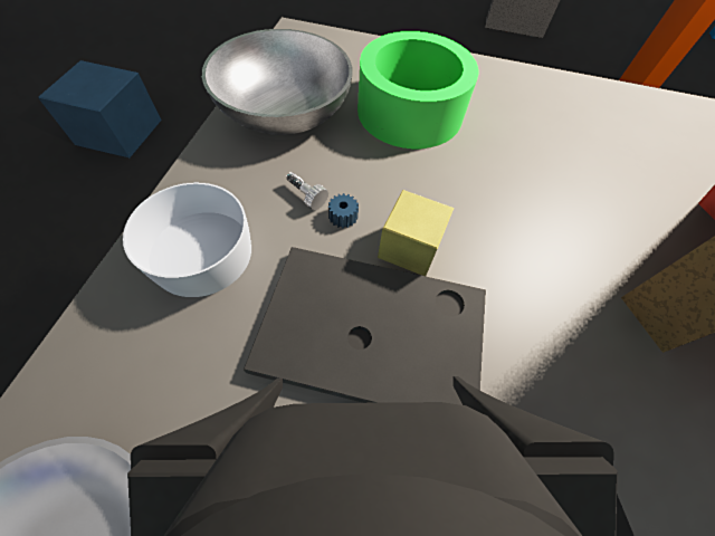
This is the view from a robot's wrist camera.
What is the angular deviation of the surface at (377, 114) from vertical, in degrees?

0

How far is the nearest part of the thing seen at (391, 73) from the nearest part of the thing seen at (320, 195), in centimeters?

8.5

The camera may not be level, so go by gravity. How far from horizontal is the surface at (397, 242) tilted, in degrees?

90

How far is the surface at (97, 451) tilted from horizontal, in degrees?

56

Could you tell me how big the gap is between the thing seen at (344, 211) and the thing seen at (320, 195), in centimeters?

0.7

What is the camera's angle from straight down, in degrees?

30

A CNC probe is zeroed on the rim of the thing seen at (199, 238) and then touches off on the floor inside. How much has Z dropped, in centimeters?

2.9

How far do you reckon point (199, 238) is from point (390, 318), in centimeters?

15.0

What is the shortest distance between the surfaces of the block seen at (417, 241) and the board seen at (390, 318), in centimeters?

0.4

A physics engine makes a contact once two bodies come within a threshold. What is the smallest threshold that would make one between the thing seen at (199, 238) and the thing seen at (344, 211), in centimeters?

6.0

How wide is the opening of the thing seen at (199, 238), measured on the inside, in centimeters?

7.4

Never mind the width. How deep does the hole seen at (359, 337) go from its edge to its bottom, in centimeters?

0.5

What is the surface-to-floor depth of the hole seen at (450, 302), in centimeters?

0.3

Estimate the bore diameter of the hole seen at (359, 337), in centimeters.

1.5

